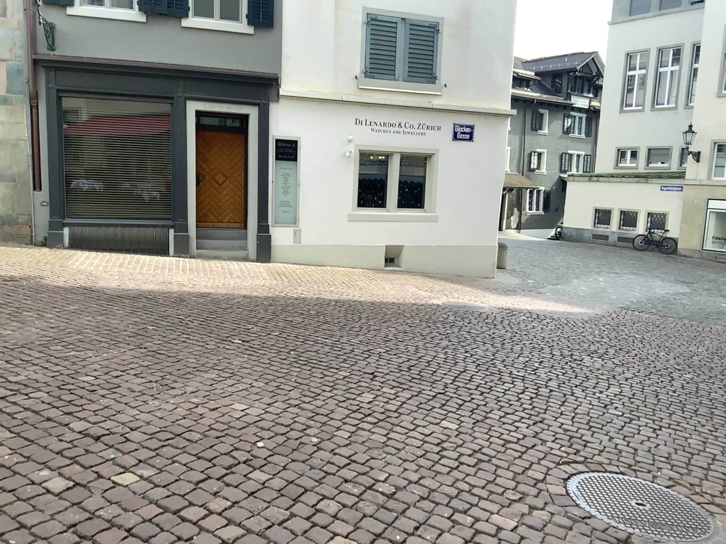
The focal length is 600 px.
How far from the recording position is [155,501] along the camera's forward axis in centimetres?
255

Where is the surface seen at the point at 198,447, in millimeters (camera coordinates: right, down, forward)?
(-812, 899, 3096)

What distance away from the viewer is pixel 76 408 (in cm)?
340

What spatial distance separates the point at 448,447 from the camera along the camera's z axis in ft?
11.6

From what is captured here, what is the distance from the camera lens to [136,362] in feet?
14.4

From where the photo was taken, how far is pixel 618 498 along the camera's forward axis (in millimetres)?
3201

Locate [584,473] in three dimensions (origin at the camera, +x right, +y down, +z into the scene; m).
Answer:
(1.30, 1.15, 3.45)

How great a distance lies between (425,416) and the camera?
4.03 m

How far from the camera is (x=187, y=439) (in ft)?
10.4

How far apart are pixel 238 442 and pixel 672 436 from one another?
3.00m

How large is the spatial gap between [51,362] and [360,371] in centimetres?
227

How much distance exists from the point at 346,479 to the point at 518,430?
1501 mm

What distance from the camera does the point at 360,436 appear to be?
3.55m

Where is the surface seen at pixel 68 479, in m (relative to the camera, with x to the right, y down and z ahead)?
(-1.26, 0.90, 2.63)

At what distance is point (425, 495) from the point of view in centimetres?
292
